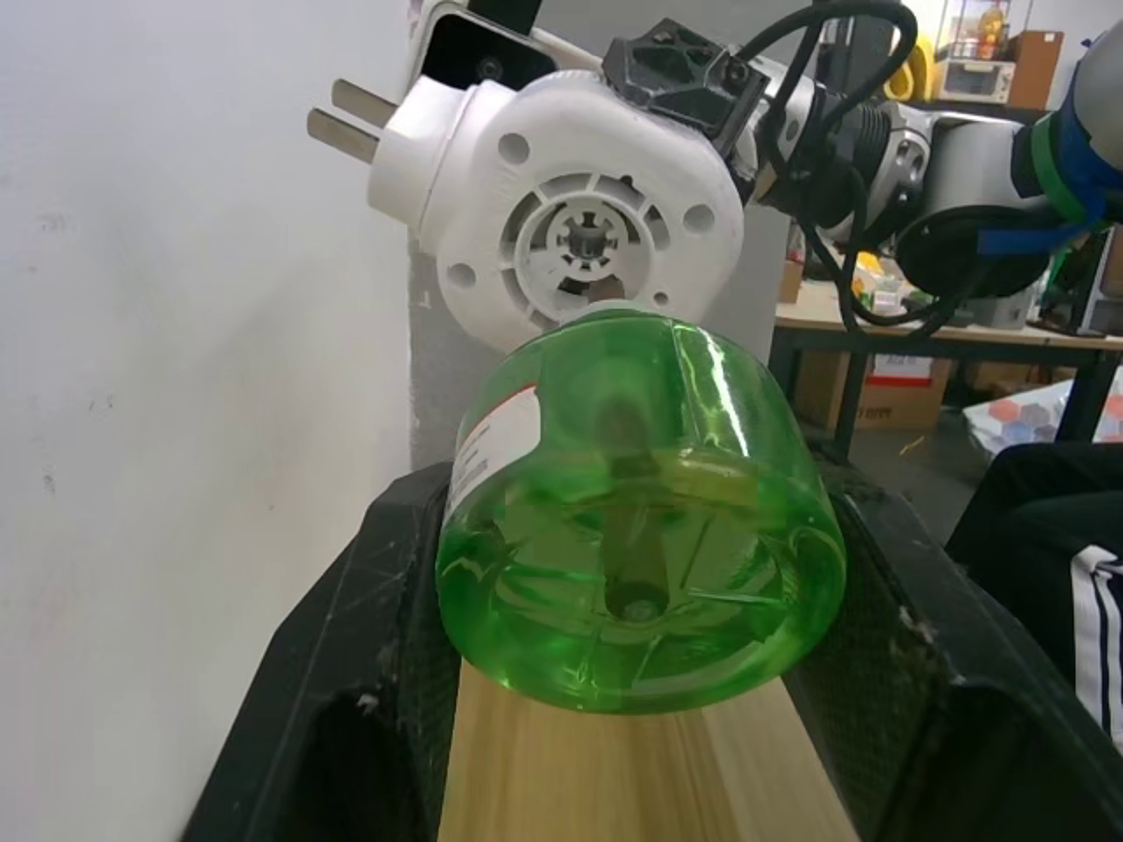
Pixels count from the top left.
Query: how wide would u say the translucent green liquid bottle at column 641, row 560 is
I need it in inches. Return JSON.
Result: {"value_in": 1.5}
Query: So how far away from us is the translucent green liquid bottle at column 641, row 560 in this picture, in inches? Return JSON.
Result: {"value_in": 2.7}
